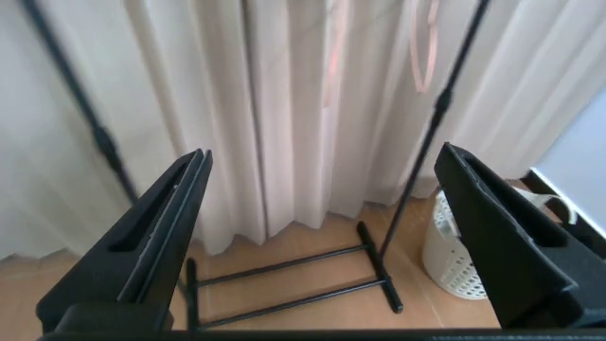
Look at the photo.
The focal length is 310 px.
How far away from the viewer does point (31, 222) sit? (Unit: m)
1.031 m.
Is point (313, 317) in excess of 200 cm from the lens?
Nope.
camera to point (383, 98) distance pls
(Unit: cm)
94.4 cm.
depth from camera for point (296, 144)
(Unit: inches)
42.2 in.
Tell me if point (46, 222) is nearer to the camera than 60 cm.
Nope.
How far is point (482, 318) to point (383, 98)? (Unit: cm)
92.9 cm.
